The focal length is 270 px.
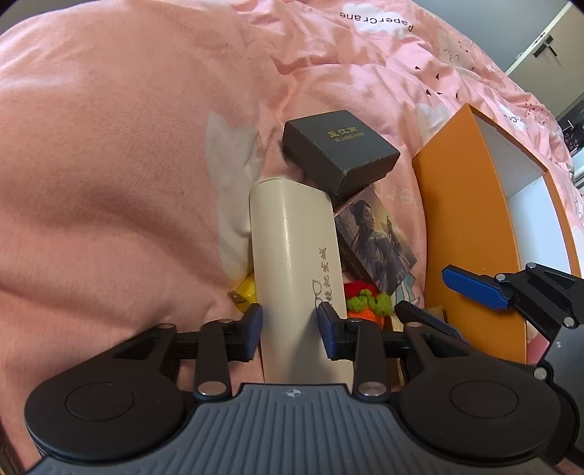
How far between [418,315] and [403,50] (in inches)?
21.96

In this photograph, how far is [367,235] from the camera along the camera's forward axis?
0.224m

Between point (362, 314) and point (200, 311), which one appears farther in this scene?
point (362, 314)

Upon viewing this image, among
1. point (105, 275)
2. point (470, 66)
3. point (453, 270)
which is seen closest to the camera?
point (105, 275)

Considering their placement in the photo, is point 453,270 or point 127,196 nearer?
point 127,196

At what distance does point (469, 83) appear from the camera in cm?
56.3

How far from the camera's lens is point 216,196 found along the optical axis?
0.495 feet

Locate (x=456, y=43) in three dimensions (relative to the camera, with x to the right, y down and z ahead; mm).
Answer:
(527, -643, 575)

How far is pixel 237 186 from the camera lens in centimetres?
17.4

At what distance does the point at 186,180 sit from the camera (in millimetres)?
125

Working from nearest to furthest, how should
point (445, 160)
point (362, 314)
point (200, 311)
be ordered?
point (200, 311) < point (362, 314) < point (445, 160)

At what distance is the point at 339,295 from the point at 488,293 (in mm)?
106

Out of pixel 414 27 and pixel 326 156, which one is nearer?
pixel 326 156

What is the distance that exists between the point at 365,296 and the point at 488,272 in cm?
10.8

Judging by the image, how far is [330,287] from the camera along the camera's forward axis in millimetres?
185

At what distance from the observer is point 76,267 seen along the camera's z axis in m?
0.074

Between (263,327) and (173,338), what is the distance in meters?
0.083

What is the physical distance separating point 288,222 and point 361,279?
90mm

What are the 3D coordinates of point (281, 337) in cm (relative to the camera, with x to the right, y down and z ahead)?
(-0.7, 5.5, 15.6)

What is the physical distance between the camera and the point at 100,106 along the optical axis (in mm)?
82

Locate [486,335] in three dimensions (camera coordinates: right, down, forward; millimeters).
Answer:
(154, 73, 167)

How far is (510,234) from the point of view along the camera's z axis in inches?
6.49

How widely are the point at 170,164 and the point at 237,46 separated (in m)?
0.148
